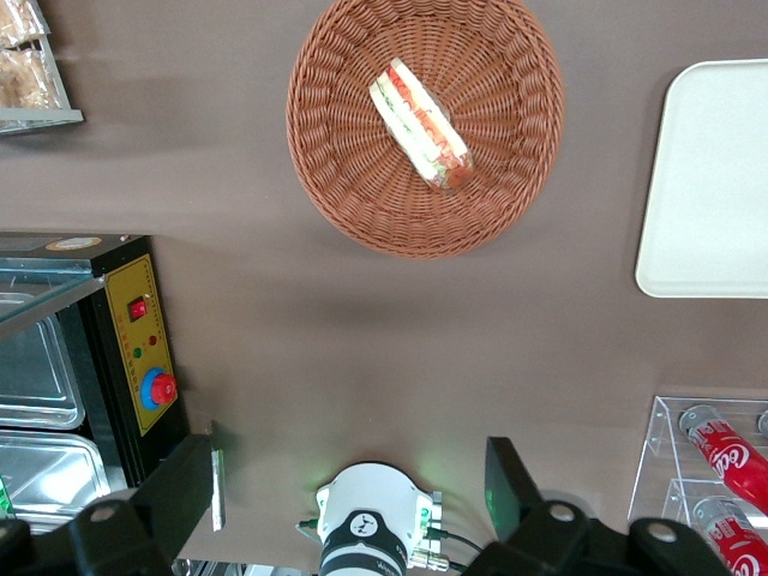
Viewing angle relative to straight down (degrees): 22
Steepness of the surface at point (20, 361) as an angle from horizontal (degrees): 1
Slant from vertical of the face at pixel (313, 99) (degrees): 31
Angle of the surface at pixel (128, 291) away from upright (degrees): 1
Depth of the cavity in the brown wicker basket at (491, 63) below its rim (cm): 4.7
